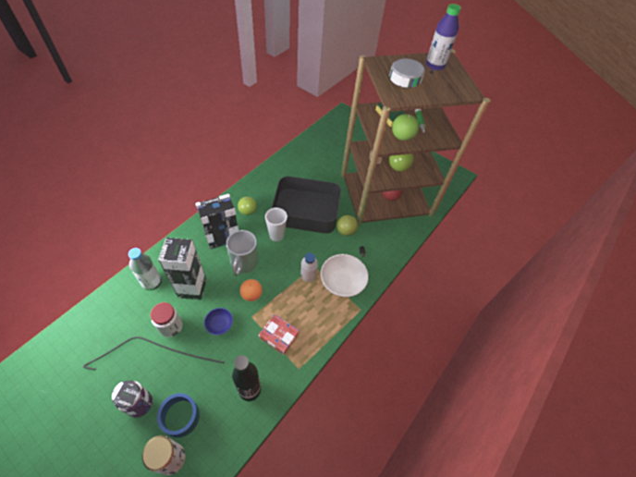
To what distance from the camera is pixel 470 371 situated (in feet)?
4.194

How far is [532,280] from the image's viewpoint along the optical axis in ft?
4.327

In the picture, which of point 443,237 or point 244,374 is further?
point 443,237

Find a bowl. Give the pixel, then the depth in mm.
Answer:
(218, 321), 1128 mm

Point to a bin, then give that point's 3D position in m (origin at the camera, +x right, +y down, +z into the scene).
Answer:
[308,203], at (-0.035, -0.124, 1.391)

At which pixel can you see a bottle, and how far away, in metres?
[444, 39], 0.996 metres

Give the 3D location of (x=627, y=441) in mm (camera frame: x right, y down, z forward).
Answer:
(1324, 867, 1769)

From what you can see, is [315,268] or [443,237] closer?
[315,268]

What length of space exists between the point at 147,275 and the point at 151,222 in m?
1.256

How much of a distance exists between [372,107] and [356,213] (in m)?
0.357

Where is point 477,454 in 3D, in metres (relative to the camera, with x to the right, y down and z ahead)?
(0.285, 0.386, 0.731)

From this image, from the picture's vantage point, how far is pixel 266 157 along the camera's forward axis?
2588mm

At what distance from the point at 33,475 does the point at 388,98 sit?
122.4 cm

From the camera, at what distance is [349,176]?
1.467 metres

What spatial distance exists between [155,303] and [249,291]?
283mm

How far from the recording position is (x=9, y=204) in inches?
88.51

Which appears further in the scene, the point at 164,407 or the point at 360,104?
the point at 360,104

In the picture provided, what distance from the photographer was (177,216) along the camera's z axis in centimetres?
227.5

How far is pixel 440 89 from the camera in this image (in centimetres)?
101.8

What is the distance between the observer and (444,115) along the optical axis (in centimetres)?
120.7
